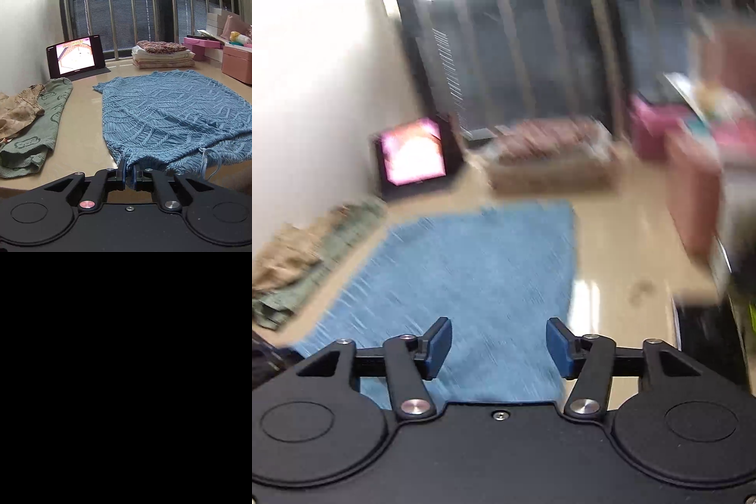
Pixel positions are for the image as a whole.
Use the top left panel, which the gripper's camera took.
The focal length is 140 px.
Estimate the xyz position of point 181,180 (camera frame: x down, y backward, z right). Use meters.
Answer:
(0.033, -0.078, 0.034)

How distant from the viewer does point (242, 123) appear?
0.213 meters

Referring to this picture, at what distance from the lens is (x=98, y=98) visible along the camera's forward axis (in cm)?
37.6

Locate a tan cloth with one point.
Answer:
(5,116)

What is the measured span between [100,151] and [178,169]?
0.385 ft

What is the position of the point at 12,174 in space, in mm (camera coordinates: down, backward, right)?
(81, -178, -194)

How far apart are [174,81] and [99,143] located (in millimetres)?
316

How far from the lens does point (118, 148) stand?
20.1cm

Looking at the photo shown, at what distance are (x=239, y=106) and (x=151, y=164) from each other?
28.2 cm

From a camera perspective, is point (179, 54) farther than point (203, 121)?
Yes

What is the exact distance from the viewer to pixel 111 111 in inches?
11.60

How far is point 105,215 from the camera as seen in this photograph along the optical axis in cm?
5.2

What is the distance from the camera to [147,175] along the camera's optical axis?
99 mm

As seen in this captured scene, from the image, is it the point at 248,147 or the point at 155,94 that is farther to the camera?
the point at 155,94

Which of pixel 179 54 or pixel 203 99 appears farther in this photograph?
pixel 179 54

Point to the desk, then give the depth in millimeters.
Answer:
[80, 139], 243 millimeters

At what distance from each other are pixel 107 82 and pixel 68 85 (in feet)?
0.487

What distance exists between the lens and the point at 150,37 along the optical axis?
808 mm

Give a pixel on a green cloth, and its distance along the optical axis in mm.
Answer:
(35, 139), 243 mm

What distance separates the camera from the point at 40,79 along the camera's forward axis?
1.962 ft
